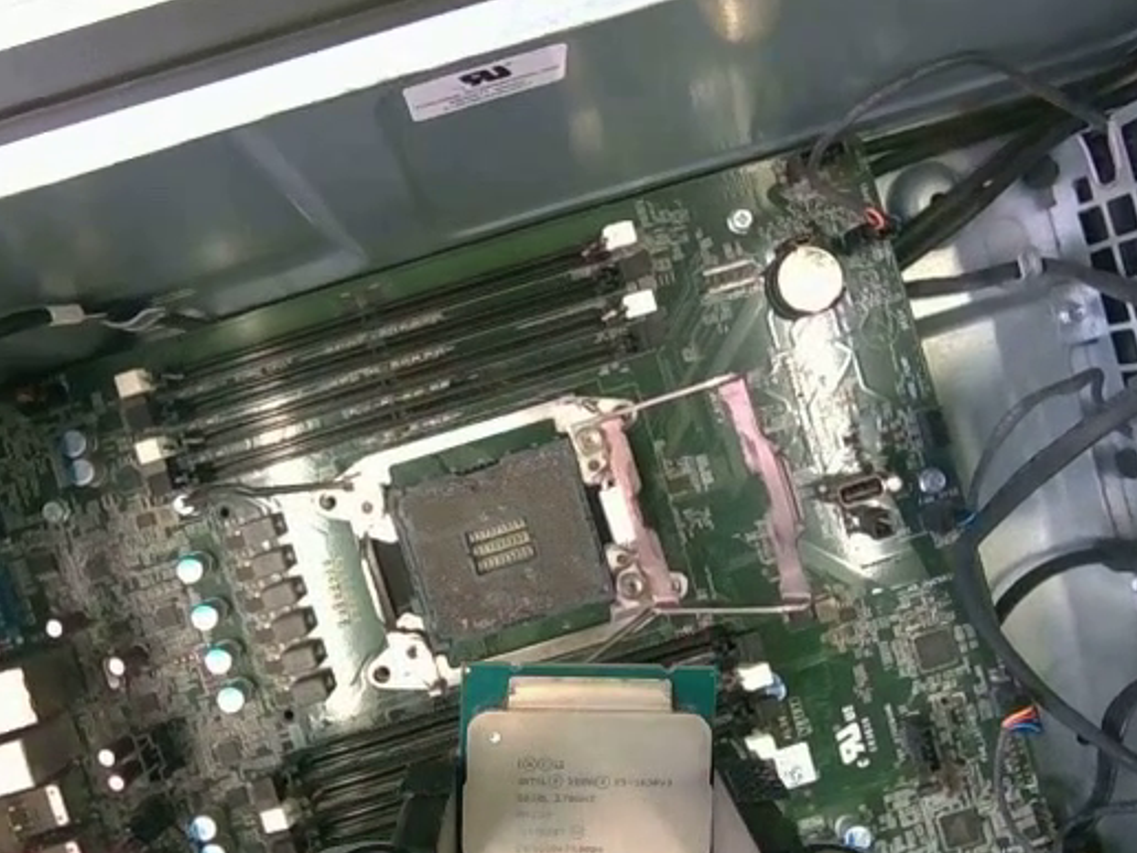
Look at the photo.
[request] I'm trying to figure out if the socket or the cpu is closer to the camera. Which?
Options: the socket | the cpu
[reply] the cpu
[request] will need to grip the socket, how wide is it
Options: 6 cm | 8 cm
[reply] 6 cm
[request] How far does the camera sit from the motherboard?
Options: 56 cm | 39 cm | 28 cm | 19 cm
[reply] 28 cm
